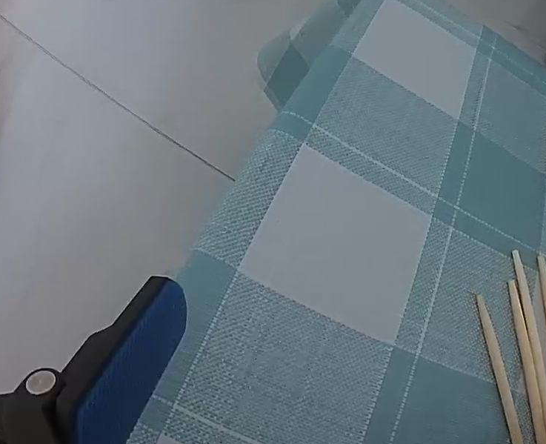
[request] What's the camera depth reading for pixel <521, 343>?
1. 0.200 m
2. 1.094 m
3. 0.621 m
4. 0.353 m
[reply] 1
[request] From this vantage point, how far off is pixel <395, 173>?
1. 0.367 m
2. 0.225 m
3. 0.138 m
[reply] 2
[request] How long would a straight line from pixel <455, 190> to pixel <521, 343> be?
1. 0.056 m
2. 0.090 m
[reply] 2
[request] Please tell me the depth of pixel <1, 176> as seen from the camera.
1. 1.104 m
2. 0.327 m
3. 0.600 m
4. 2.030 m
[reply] 3
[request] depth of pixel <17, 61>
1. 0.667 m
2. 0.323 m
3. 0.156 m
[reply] 1
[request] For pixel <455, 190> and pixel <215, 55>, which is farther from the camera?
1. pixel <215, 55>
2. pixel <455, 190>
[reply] 1
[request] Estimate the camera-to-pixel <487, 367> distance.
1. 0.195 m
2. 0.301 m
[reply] 1
